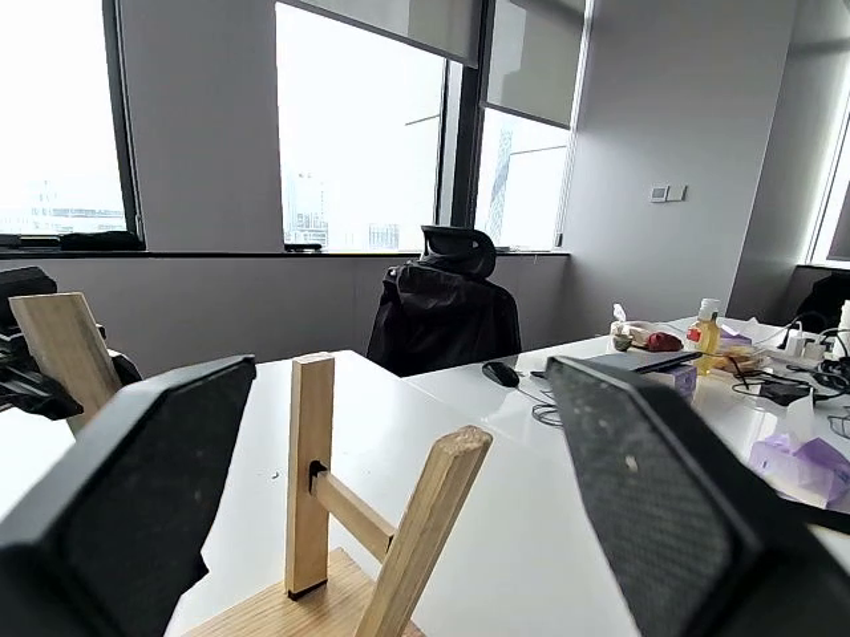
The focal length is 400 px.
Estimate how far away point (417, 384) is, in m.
0.901
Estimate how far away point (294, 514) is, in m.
0.345
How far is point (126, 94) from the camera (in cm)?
119.1
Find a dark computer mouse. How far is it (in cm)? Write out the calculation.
Location: (502, 374)
Endpoints: (484, 365), (518, 382)
Size in pixels = sqrt((518 - 484)**2 + (382 - 365)**2) = 38 px
Actual size ~ 9.0 cm
Distance = focal length * actual size / size in pixels = 400 * 9.0 / 38 = 94.7 cm
